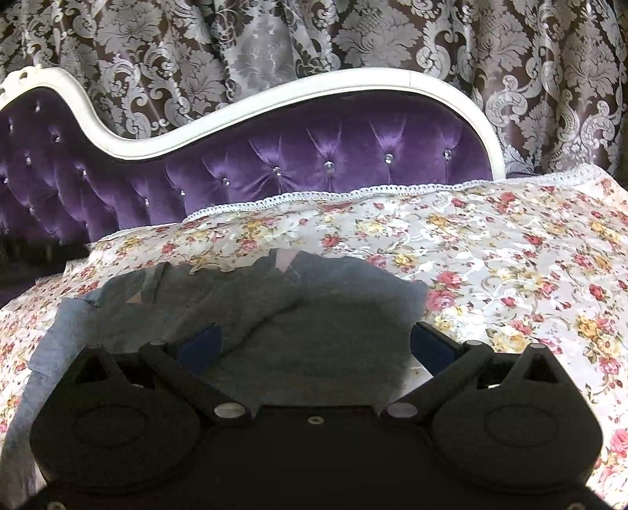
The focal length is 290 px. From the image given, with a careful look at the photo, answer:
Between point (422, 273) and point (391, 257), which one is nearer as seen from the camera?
point (422, 273)

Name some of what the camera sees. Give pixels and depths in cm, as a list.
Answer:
- purple tufted headboard [314, 165]: 44.1 cm
- small grey garment [314, 314]: 23.7 cm
- floral bedspread [510, 255]: 25.9 cm

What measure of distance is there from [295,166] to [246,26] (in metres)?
0.26

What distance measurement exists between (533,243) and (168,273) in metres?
0.44

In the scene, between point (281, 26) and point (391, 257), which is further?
point (281, 26)

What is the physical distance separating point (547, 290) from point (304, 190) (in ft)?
1.21

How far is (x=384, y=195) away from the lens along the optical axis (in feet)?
1.29

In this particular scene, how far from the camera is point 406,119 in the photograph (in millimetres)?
400

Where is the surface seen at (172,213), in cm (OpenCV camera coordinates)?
(-27.8, -8.5, 51.1)

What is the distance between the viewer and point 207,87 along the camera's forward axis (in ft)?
1.41

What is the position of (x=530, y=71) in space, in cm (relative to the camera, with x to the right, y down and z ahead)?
(36.0, -31.6, 31.8)

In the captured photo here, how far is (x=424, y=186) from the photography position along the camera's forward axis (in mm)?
433

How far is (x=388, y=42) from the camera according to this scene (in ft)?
1.20

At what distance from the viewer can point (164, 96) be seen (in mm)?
461

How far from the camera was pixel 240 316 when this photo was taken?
249 mm

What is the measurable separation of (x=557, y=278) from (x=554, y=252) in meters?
0.05

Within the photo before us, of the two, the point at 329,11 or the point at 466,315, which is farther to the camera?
the point at 329,11

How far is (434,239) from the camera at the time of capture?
309mm
